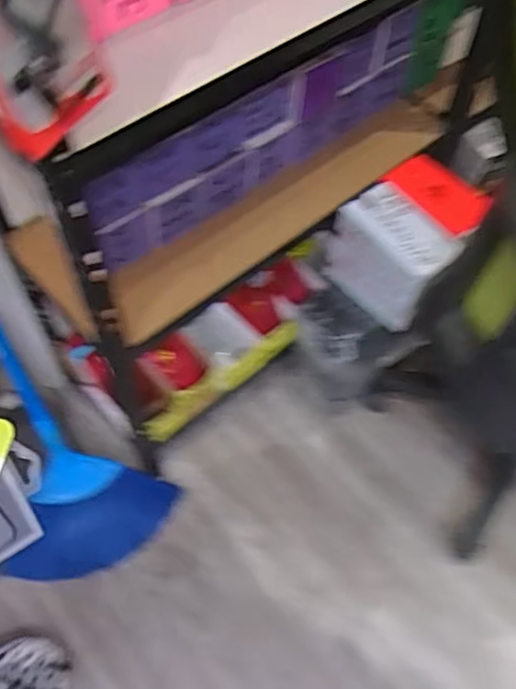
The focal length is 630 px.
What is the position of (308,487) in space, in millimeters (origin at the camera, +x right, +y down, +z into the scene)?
(103, 284, 1276)

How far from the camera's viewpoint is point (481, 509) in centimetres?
124.1

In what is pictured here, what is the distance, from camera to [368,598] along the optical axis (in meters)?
1.150

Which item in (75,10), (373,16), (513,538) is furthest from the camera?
(513,538)

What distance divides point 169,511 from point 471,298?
27.52 inches

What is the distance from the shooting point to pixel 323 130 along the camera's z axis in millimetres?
1082

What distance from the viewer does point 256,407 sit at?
4.422 feet

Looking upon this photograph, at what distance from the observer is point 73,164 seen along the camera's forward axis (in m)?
0.578

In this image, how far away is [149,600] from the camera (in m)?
1.152

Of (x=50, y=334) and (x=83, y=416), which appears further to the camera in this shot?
(x=83, y=416)

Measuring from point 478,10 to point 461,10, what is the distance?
0.117 feet

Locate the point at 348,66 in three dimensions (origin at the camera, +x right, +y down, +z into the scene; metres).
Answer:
(0.147, -0.453, 1.003)

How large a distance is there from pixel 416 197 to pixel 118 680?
960 mm

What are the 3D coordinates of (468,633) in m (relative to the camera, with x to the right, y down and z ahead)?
(0.363, 0.494, 1.104)

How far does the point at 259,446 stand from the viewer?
51.75 inches

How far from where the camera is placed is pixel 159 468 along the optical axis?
126.2 centimetres

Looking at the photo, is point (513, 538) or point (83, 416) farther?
point (83, 416)

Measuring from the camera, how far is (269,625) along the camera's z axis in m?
1.133

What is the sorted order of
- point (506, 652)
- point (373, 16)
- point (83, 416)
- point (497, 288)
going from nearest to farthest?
1. point (373, 16)
2. point (497, 288)
3. point (506, 652)
4. point (83, 416)

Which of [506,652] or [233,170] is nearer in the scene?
[233,170]

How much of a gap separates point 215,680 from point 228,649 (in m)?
0.052

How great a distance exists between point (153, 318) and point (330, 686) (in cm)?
69.5

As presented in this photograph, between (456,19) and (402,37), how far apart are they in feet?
0.725
